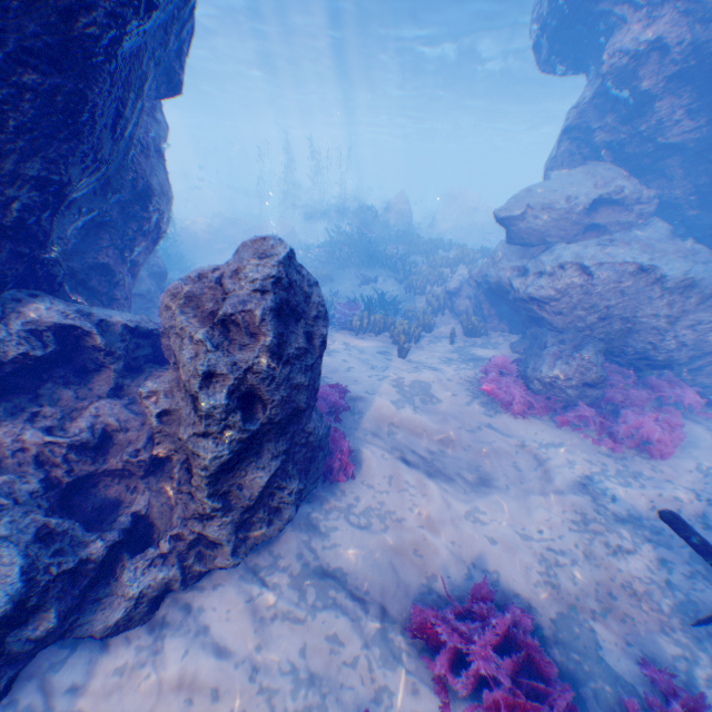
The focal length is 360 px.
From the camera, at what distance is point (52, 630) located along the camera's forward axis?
3391 millimetres

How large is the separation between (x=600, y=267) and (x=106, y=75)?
9651mm

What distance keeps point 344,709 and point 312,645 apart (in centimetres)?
66

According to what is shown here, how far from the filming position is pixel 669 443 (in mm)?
7672

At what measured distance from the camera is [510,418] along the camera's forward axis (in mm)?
8320

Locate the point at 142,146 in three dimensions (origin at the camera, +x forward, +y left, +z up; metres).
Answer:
(5.61, 3.36, 3.31)

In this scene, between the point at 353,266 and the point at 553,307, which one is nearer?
the point at 553,307

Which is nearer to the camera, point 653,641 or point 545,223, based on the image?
point 653,641

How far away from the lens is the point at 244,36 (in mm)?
22891

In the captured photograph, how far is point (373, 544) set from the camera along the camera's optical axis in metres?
5.43

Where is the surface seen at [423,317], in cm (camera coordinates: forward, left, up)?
(1368, -259, 147)

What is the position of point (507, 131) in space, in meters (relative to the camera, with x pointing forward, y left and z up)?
(44.09, -18.81, 27.77)

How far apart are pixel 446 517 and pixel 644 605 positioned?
283cm

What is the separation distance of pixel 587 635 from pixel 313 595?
3608mm

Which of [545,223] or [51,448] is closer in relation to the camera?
[51,448]

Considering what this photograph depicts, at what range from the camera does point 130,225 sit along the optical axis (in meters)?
6.41

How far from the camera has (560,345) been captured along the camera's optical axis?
8.91m

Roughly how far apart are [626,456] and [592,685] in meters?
4.87

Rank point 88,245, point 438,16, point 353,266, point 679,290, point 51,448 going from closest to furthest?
point 51,448, point 88,245, point 679,290, point 353,266, point 438,16

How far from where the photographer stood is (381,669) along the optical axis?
4137 millimetres

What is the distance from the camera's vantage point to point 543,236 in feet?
34.1

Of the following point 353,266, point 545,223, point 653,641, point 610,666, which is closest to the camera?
point 610,666

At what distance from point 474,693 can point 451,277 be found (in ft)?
45.0
